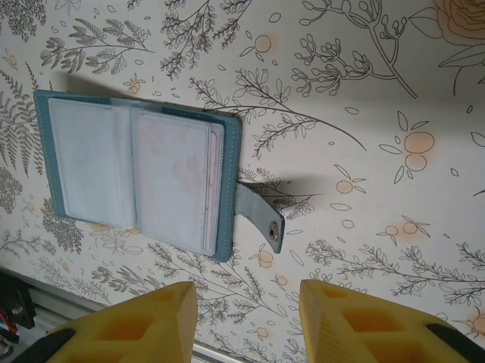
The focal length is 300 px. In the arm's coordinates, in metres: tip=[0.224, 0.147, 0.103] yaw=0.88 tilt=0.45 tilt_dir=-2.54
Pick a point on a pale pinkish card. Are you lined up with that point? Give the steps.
Pale pinkish card: at (175, 178)
Going straight down, the gripper lands at: (312, 195)
Offset right in the image ≈ -0.090 m
Offset up in the image ≈ 0.004 m
Image right, in the arm's axes = (cos(yaw), sin(yaw)) = (cos(0.88), sin(0.88)) = (0.637, 0.771)
Image up, in the arm's axes = (-sin(yaw), cos(yaw)) = (-0.771, 0.637)
Move = offset right * image right + offset up * image up = -0.090 * (0.637, 0.771) + 0.004 * (-0.771, 0.637) = (-0.060, -0.067) m
Target = tip + move = (0.224, 0.147) + (-0.060, -0.067) = (0.164, 0.080) m
Distance to move = sqrt((-0.060)^2 + (-0.067)^2) = 0.090 m
Lined up (within 0.02 m)? 0.090 >= 0.02, so no
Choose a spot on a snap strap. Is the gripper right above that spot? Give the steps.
Snap strap: at (259, 218)
Going straight down, the gripper lands at: (312, 195)
Offset right in the image ≈ -0.028 m
Offset up in the image ≈ -0.014 m
Image right, in the arm's axes = (cos(yaw), sin(yaw)) = (cos(0.88), sin(0.88)) = (0.637, 0.771)
Image up, in the arm's axes = (-sin(yaw), cos(yaw)) = (-0.771, 0.637)
Move = offset right * image right + offset up * image up = -0.028 * (0.637, 0.771) + (-0.014) * (-0.771, 0.637) = (-0.007, -0.031) m
Target = tip + move = (0.224, 0.147) + (-0.007, -0.031) = (0.217, 0.116) m
Distance to move = sqrt((-0.007)^2 + (-0.031)^2) = 0.032 m
Lined up (within 0.02 m)? 0.032 >= 0.02, so no
